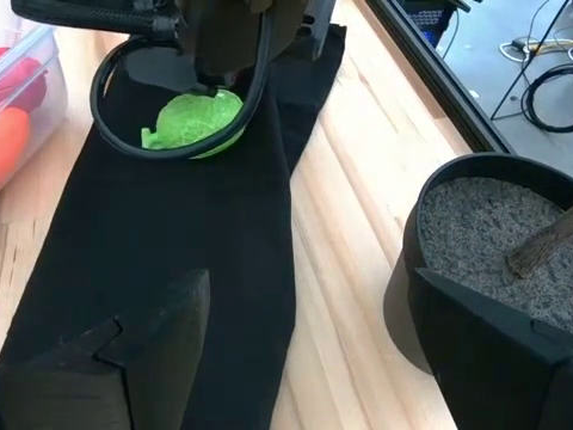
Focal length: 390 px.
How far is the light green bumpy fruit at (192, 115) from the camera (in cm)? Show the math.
Physical span ≈ 7.9 cm
Opposite edges: (142, 139), (237, 95)
Apparent span = √((237 − 142)² + (139 − 95)²) = 105 px
Depth = focal length × physical span ÷ apparent span = 390 × 7.9 ÷ 105 = 29.3 cm
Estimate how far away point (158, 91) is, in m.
0.34
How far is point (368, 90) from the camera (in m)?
0.39
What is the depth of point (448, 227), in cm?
20.1
